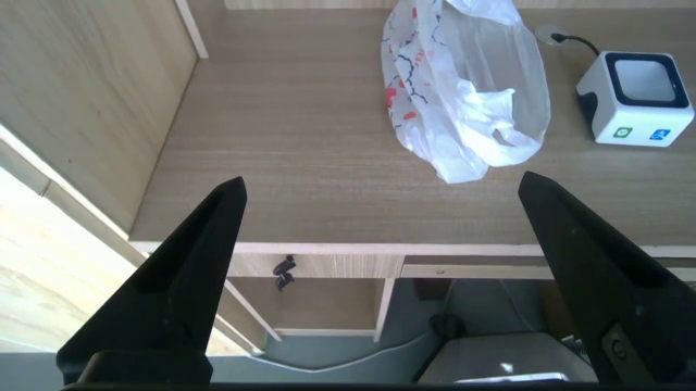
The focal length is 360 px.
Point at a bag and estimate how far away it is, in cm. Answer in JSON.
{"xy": [462, 80], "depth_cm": 34.8}
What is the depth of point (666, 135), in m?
0.447
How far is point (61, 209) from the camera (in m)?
0.299
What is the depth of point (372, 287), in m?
0.963
